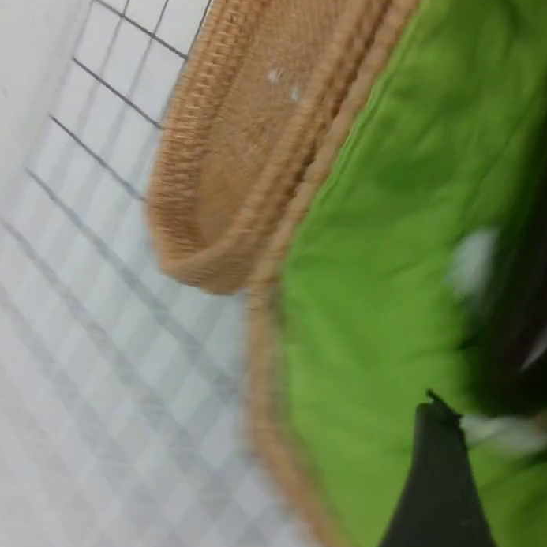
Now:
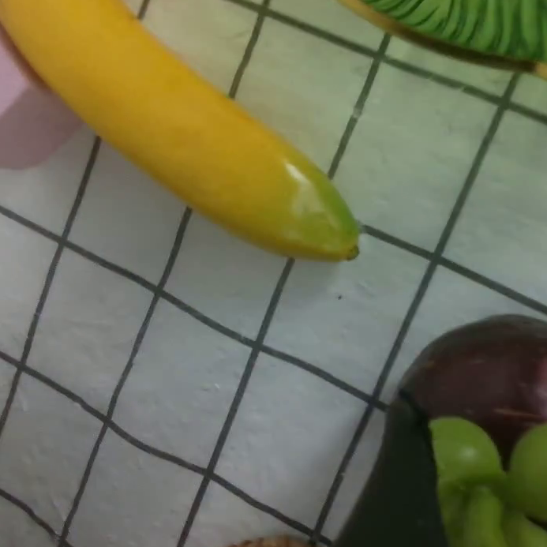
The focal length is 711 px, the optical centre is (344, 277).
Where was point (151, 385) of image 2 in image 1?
out of view
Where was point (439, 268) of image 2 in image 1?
out of view
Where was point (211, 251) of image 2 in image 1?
out of view
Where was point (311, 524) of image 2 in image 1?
out of view
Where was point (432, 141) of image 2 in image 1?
out of view
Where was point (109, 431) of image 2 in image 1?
out of view
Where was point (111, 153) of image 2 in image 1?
out of view
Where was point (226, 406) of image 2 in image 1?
out of view
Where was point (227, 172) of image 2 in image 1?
out of view
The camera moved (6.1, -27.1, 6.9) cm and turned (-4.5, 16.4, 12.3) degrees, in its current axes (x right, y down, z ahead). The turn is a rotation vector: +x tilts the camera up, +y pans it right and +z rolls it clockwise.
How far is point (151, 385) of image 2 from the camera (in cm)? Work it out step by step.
In image 1: out of view, so can't triangulate
Estimated depth ≈ 24.7 cm
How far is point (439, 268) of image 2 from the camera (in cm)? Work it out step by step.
In image 1: out of view, so can't triangulate
Estimated depth ≈ 21.3 cm
